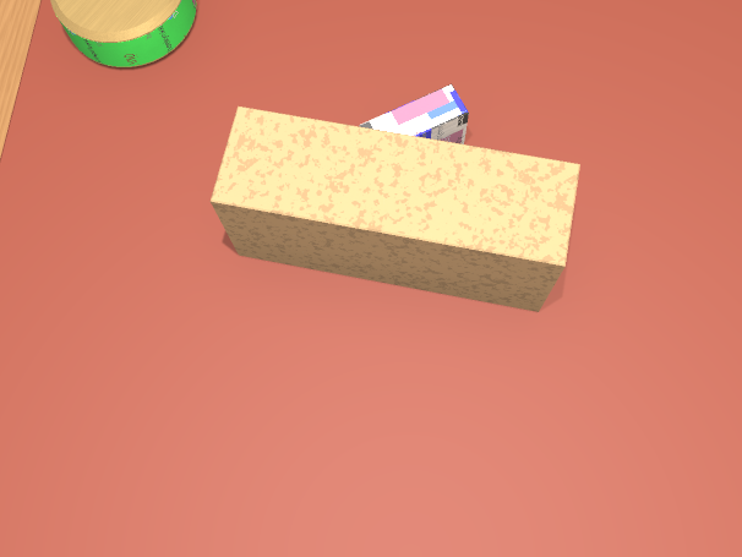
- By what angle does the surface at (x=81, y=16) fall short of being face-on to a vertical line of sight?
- 0 deg.
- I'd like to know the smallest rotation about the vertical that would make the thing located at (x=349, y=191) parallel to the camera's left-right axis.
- 12 deg.
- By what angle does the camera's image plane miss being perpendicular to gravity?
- 19 deg.
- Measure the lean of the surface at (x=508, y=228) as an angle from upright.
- 90 deg.
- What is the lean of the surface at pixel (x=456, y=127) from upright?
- 0 deg.
